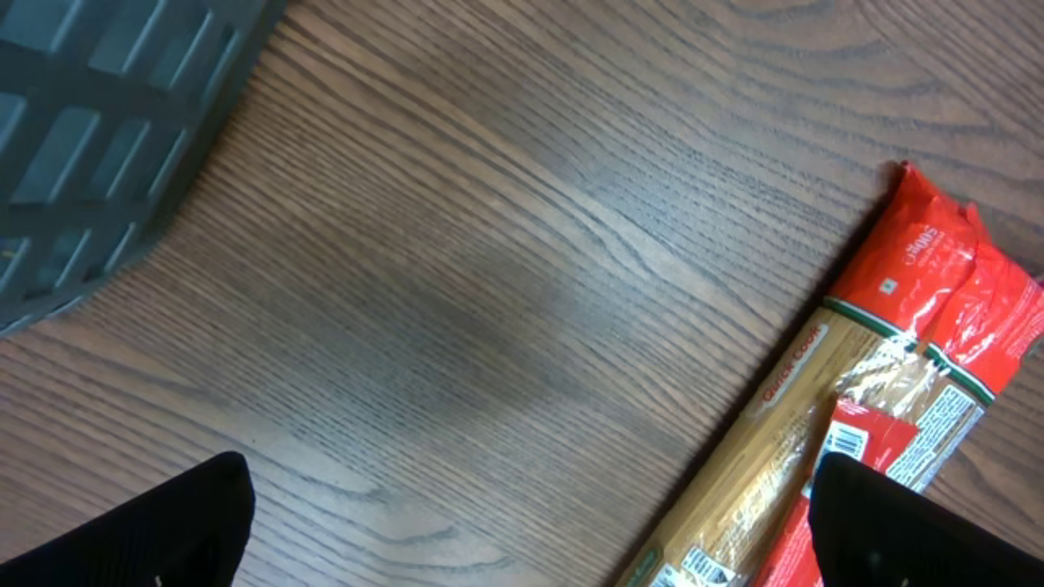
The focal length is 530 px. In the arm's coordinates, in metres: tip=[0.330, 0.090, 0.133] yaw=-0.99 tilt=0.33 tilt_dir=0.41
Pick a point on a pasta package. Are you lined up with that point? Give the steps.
Pasta package: pixel (915, 339)
Going straight down, the gripper lands at: (504, 327)
Gap right in the picture ≈ 0.163 m
Gap up in the picture ≈ 0.002 m
Picture right, in the arm's axes = (cos(yaw), sin(yaw)) = (cos(-0.99), sin(-0.99)) = (0.549, -0.836)
Picture up, in the arm's axes = (-sin(yaw), cos(yaw)) = (0.836, 0.549)
Move = gap right * picture right + gap up * picture up = 0.163 * (0.549, -0.836) + 0.002 * (0.836, 0.549) = (0.091, -0.135) m
Goal = tip + move = (0.330, 0.090) + (0.091, -0.135) = (0.421, -0.045) m
Distance to move = sqrt(0.091^2 + (-0.135)^2) = 0.163 m
Lined up (within 0.02 m)? 0.163 >= 0.02, so no
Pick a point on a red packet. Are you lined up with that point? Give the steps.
Red packet: pixel (871, 437)
Going straight down, the gripper lands at: (504, 327)
Gap right in the picture ≈ 0.144 m
Gap up in the picture ≈ -0.036 m
Picture right, in the arm's axes = (cos(yaw), sin(yaw)) = (cos(-0.99), sin(-0.99)) = (0.549, -0.836)
Picture up, in the arm's axes = (-sin(yaw), cos(yaw)) = (0.836, 0.549)
Move = gap right * picture right + gap up * picture up = 0.144 * (0.549, -0.836) + (-0.036) * (0.836, 0.549) = (0.049, -0.140) m
Goal = tip + move = (0.330, 0.090) + (0.049, -0.140) = (0.379, -0.050) m
Distance to move = sqrt(0.049^2 + (-0.140)^2) = 0.148 m
Lined up (within 0.02 m)? 0.148 >= 0.02, so no
